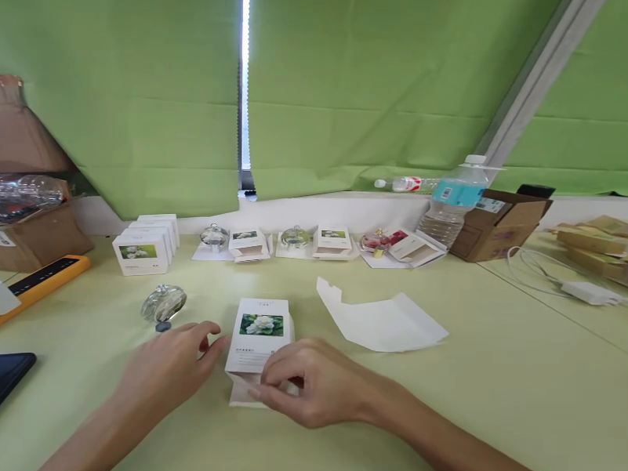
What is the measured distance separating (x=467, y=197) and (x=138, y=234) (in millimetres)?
681

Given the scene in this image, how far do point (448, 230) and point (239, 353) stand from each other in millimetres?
575

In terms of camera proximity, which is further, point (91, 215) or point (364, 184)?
point (364, 184)

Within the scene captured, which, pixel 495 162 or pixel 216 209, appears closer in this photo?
pixel 216 209

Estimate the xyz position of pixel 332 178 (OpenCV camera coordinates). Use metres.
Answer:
(0.045, -0.209, 0.682)

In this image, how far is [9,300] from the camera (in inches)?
11.96

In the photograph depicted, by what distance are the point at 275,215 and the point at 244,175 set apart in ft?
0.571

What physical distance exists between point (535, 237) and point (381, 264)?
24.05 inches

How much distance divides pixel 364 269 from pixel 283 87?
1.787 feet

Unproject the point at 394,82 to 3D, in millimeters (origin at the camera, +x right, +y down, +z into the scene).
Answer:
(181, -467, 559)

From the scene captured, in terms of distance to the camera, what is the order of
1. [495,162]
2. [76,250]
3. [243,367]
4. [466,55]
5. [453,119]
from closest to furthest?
[243,367] < [76,250] < [466,55] < [453,119] < [495,162]

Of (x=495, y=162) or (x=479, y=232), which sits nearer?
(x=479, y=232)

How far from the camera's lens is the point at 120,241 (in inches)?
15.49

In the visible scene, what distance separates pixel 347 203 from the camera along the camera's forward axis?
2.197 ft

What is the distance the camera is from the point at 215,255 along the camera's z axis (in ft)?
1.776

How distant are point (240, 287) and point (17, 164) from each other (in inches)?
21.15

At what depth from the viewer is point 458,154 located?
0.785m

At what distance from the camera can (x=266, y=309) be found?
39.3 cm

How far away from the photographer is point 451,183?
0.589 metres

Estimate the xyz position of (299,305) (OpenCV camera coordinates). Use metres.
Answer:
(-0.032, 0.160, 0.455)

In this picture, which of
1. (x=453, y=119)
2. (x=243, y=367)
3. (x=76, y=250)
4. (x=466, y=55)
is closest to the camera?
(x=243, y=367)

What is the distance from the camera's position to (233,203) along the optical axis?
0.585 metres

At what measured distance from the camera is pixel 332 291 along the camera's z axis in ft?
1.452
